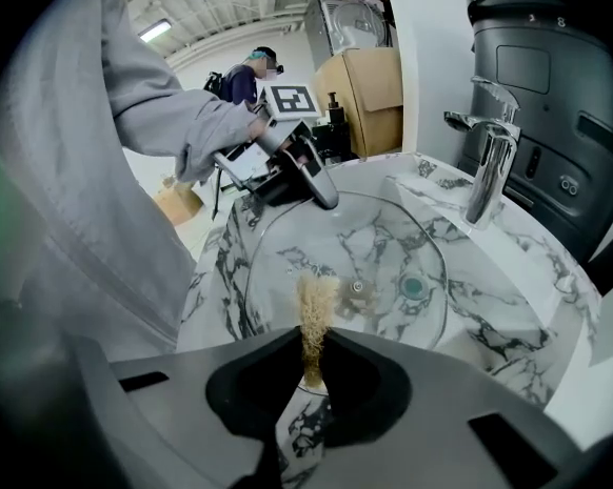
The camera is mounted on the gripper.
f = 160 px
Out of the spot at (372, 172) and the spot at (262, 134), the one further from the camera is the spot at (372, 172).
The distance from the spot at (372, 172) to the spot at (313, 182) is 18.2 cm.
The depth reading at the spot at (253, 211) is 31.4 cm.
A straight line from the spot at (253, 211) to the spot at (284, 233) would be 9.0 cm long.
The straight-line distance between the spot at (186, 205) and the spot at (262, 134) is 298.5 cm.
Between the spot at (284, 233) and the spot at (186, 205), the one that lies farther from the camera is the spot at (186, 205).
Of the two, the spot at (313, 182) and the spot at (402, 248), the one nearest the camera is the spot at (313, 182).
